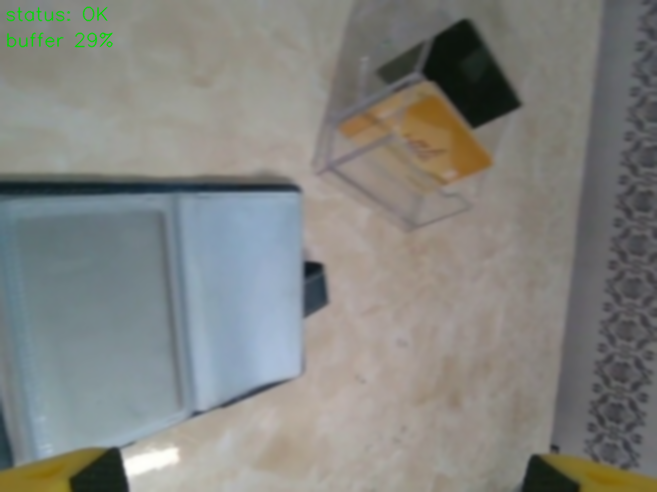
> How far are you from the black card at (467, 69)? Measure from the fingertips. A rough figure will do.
Roughly 24 centimetres.
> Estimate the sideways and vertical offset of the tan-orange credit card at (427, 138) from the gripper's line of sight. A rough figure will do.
Right: 6 centimetres / up: 3 centimetres.
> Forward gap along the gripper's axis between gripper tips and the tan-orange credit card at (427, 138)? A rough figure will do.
Roughly 22 centimetres.
